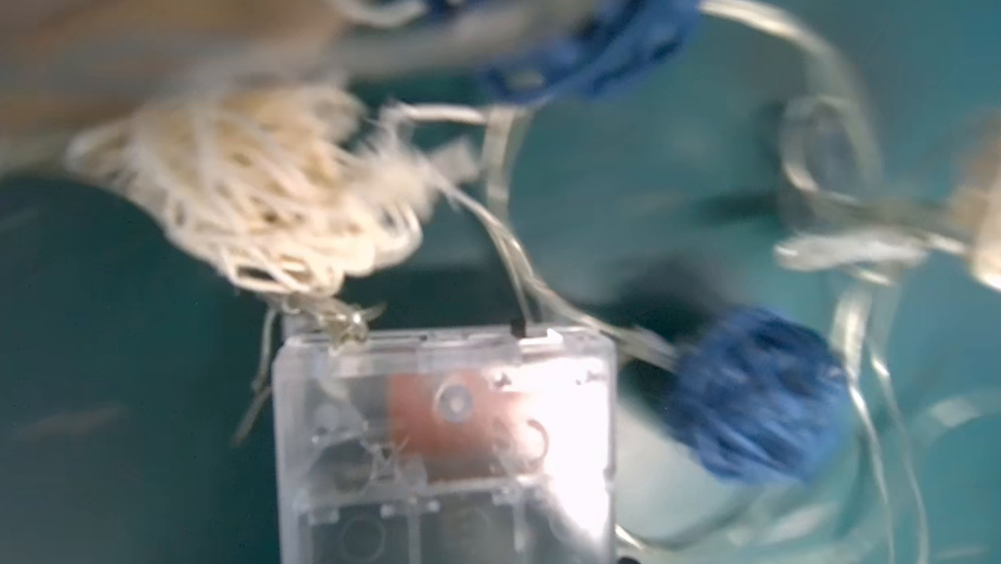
Could you tell me the width of the blue woven ornament located at (756, 404), in inches? 1.2
